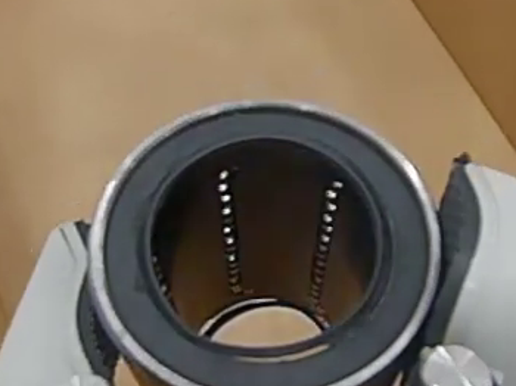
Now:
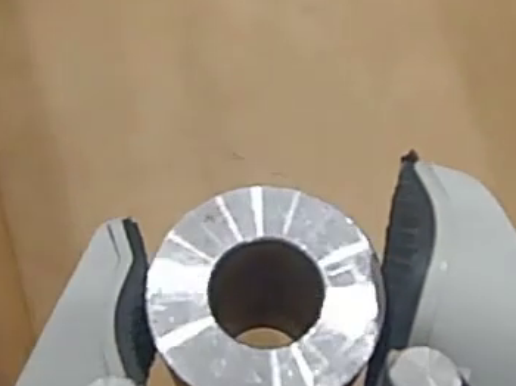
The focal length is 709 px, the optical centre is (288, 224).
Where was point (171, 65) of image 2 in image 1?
[77, 74]
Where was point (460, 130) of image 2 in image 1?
[326, 76]
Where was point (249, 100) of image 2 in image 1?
[145, 87]
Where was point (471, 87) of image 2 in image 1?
[330, 39]
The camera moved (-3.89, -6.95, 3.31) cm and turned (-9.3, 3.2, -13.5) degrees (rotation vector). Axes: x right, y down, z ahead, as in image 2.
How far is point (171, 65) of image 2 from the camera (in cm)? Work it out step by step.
Match in image 1: (77, 74)
Lens distortion: small
Without the rotation = (77, 74) rotated by (9.3, -3.2, 13.5) degrees = (79, -109)
Shift in y = -109 - 65 = -174 px
Pixels from centre = -109 - 224 = -333 px
Depth = (focal length × move down - pixels from centre × move ahead) / shift = (709 × (-6.95) - (-333) × 3.31) / (-174) = (-4927.55 - (-1102.23)) / (-174) = -3825.32 / (-174) = 22.0 cm
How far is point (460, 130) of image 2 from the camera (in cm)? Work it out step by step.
Match in image 1: (326, 76)
Lens distortion: small
Without the rotation = (326, 76) rotated by (9.3, -3.2, 13.5) degrees = (336, -39)
Shift in y = -39 - 130 = -169 px
Pixels from centre = -39 - 224 = -263 px
Depth = (focal length × move down - pixels from centre × move ahead) / shift = (709 × (-6.95) - (-263) × 3.31) / (-169) = (-4927.55 - (-870.53)) / (-169) = -4057.02 / (-169) = 24.0 cm
